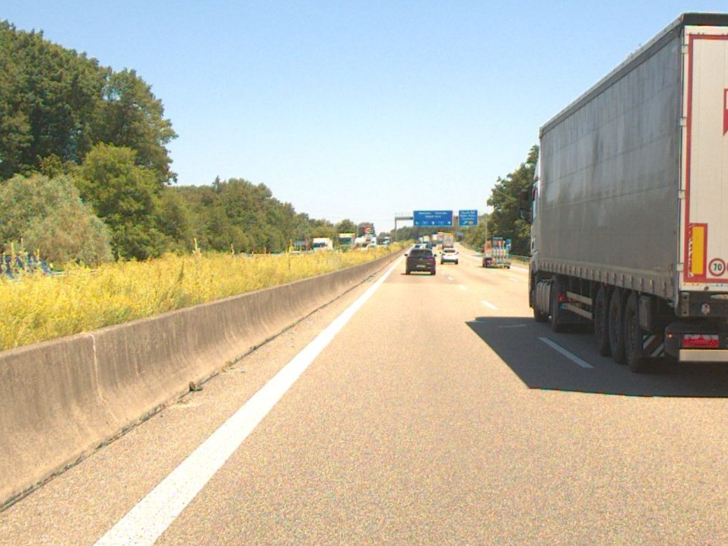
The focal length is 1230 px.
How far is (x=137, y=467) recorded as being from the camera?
919 cm

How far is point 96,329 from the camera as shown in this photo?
1101 centimetres

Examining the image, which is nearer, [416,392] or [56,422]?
[56,422]

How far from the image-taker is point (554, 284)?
25.7 metres

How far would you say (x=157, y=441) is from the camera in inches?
412

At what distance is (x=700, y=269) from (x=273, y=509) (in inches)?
239

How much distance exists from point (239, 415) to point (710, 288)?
4.79 meters

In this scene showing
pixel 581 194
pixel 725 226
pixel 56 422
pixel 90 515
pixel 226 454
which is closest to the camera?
pixel 90 515

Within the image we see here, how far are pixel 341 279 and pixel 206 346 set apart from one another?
31.0m

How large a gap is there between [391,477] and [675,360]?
6550 millimetres

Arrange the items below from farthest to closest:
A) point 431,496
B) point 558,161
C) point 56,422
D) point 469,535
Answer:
point 558,161, point 56,422, point 431,496, point 469,535

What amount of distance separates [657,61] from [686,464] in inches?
260

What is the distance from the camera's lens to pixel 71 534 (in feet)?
23.4

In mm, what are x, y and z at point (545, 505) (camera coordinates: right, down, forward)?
(1157, 1418, 7834)

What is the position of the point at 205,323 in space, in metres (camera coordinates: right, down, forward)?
(-2.01, 0.61, 15.70)

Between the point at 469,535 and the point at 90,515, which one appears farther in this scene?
the point at 90,515

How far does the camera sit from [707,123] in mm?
11903

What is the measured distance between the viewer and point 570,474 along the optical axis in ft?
29.4

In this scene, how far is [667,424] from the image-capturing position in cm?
1161

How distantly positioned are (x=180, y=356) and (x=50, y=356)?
5.00 metres

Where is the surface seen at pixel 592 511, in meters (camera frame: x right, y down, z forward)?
(1.42, 1.41, 7.60)

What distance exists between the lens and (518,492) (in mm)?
8288

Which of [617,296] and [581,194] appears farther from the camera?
[581,194]
